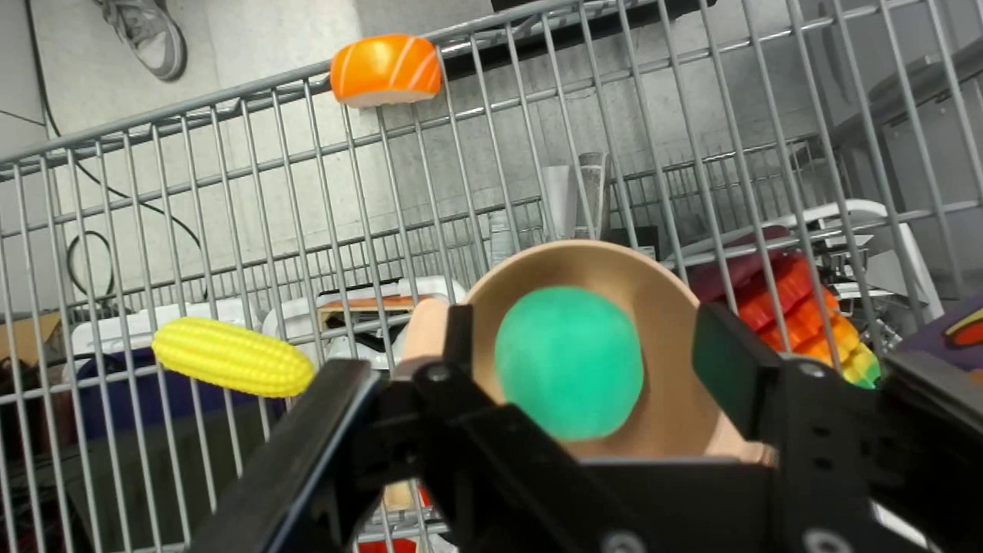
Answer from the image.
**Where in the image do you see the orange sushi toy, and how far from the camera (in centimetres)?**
(387, 69), 28.1 centimeters

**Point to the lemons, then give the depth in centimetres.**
I can't tell, because I don't see any lemons.

